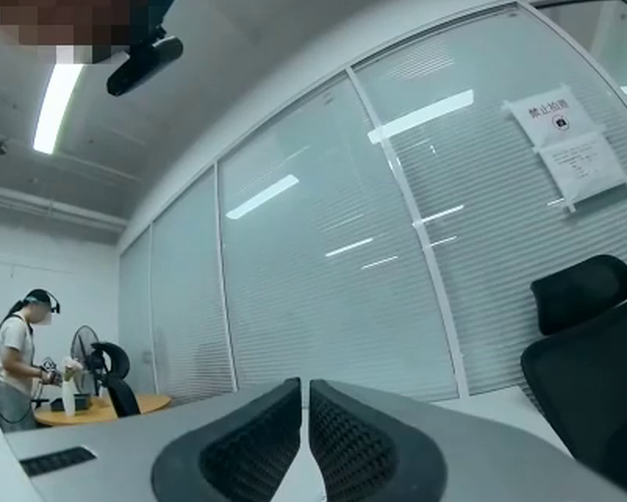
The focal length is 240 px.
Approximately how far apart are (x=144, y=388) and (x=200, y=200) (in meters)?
2.07

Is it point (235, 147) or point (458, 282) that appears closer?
point (458, 282)

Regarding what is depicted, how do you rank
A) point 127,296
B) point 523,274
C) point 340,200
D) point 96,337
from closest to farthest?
point 523,274 → point 340,200 → point 96,337 → point 127,296

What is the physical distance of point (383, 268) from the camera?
0.96 m

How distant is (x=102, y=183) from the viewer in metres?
2.87

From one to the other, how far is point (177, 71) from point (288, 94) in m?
1.72

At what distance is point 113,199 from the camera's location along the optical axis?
320.9cm

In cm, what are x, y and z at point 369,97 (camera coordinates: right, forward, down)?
(31.2, 115.5, -83.7)

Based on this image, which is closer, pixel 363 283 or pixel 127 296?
pixel 363 283

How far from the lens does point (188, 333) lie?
5.270 ft

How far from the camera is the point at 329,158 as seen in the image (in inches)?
47.76

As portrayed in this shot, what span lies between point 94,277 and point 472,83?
14.369ft

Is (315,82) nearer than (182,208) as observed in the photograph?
Yes

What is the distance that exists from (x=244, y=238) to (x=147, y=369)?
186.4 cm

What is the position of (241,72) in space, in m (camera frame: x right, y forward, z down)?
(-0.685, 1.948, -1.755)

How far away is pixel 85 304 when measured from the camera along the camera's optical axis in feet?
7.73

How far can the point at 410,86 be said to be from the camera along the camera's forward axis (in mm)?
1047

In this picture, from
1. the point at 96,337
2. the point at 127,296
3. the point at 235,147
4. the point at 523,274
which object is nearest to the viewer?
the point at 523,274

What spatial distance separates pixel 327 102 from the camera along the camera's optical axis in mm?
1305

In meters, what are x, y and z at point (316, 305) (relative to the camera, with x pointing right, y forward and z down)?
(0.016, 1.087, 0.257)

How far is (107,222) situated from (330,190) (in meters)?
3.38

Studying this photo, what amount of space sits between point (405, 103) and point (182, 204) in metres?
1.95

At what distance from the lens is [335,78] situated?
4.292 ft
